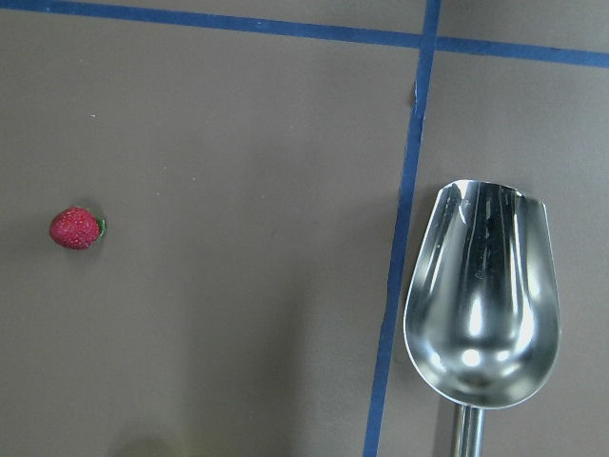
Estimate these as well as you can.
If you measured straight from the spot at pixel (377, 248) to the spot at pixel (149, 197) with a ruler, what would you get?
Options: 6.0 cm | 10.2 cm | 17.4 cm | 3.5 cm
17.4 cm
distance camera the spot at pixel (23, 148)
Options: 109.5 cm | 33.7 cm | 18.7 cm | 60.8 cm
33.7 cm
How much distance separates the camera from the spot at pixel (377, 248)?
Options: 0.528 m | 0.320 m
0.320 m
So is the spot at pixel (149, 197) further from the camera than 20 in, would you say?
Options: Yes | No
No
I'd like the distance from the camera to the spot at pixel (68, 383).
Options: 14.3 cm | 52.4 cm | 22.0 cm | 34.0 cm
34.0 cm
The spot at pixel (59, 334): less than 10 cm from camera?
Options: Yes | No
No
